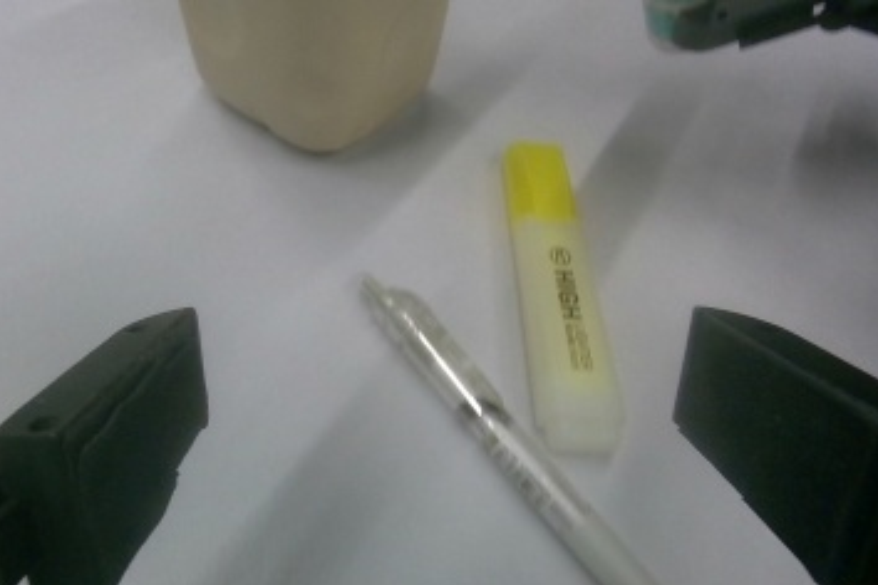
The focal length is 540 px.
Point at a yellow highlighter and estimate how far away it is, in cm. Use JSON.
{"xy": [579, 407], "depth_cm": 15.4}
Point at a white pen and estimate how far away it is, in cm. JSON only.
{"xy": [407, 318], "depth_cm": 17.0}
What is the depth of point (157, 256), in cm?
18.2
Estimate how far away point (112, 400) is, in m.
0.066
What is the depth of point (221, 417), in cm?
15.6
